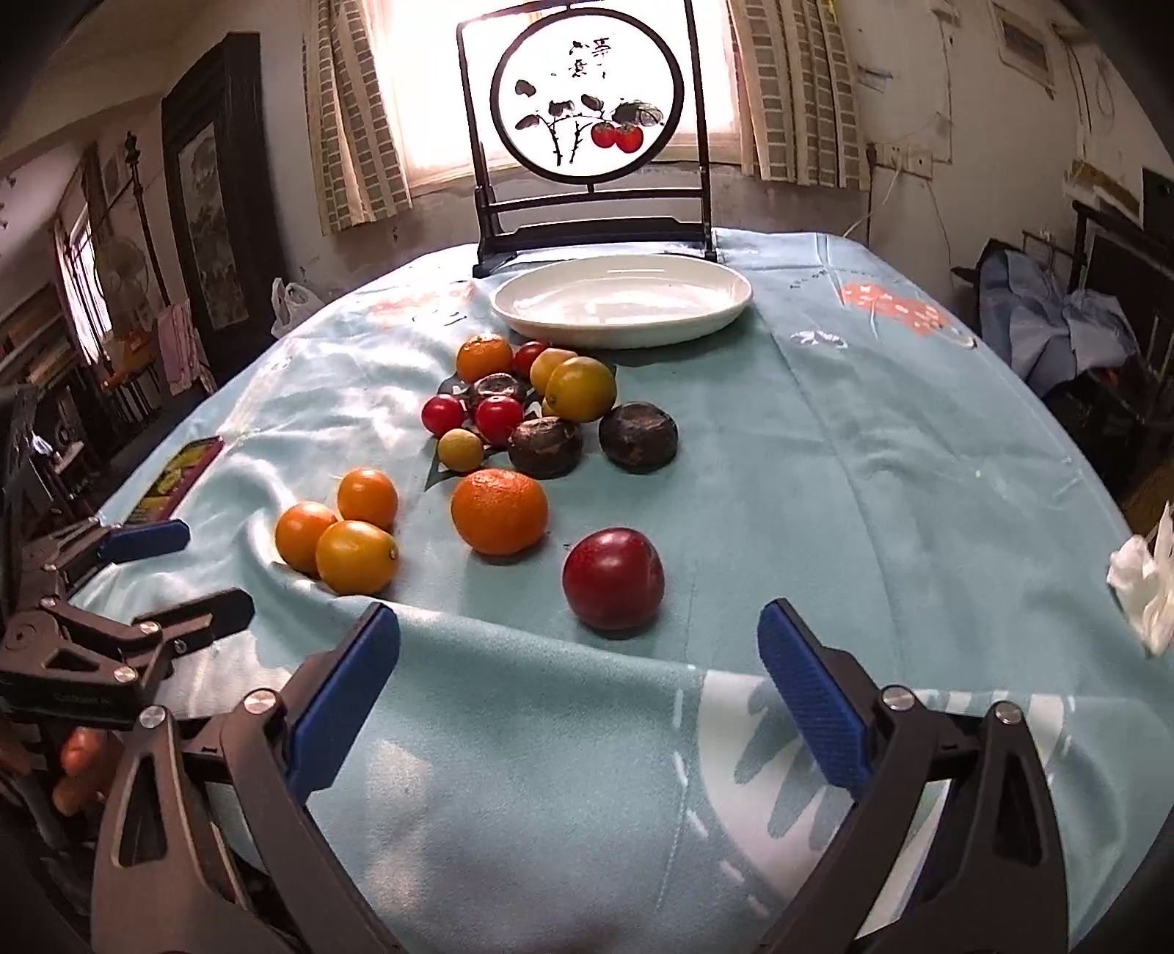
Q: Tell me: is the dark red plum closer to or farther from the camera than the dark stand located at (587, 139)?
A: closer
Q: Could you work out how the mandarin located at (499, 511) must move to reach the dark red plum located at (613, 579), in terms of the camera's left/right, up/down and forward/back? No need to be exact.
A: right by 47 millimeters / down by 21 millimeters / back by 38 millimeters
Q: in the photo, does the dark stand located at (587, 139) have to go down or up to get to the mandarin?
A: down
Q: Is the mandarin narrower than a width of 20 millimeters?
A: no
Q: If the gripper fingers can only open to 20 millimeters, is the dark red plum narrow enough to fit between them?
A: no
